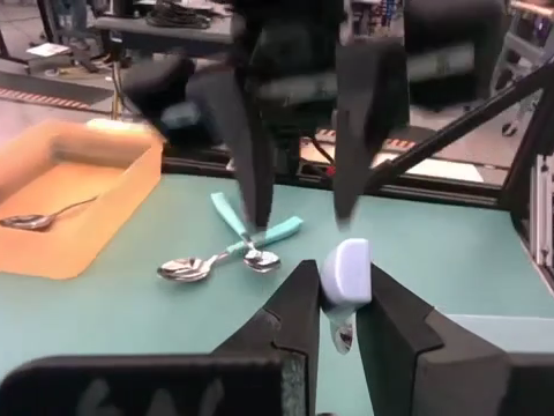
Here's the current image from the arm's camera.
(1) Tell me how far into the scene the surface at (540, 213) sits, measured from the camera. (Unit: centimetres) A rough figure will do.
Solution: 48 centimetres
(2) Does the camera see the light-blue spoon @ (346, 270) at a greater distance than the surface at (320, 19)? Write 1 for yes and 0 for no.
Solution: 0
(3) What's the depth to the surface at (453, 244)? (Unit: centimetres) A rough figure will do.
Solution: 48 centimetres
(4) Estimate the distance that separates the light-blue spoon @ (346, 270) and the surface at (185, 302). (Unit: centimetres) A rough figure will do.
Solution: 33 centimetres
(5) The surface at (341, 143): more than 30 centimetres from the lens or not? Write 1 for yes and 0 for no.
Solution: 0
